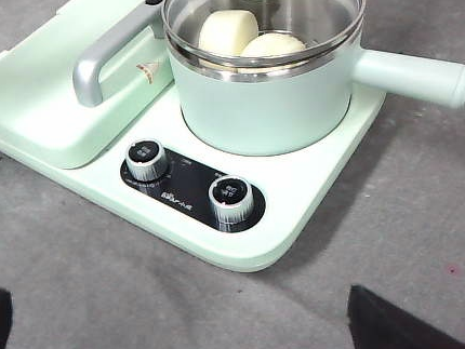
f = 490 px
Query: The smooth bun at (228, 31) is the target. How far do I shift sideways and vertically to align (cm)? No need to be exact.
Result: Move 4 centimetres right and 5 centimetres up to align with the smooth bun at (228, 31).
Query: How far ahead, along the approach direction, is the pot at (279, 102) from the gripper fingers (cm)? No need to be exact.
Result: Roughly 25 centimetres.
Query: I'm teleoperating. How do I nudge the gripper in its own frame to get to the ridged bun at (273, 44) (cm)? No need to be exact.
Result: About 8 centimetres right, 4 centimetres up and 30 centimetres forward.
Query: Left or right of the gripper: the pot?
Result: Right.
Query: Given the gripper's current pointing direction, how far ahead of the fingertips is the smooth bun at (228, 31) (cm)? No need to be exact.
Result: 32 centimetres along the approach axis.
